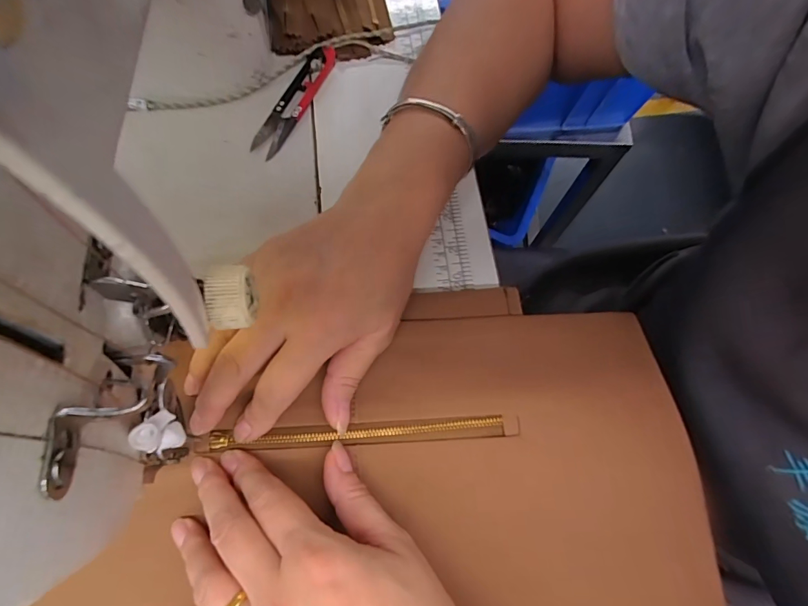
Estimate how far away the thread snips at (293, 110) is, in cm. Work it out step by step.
Endpoints: (334, 48), (265, 158)
Actual size ≈ 9.7 cm
Apparent size = √((334 - 265)² + (158 - 48)²) = 130 px
Focal length ≈ 410 px
Depth = focal length · actual size / apparent size = 410 · 9.7 / 130 = 30.6 cm
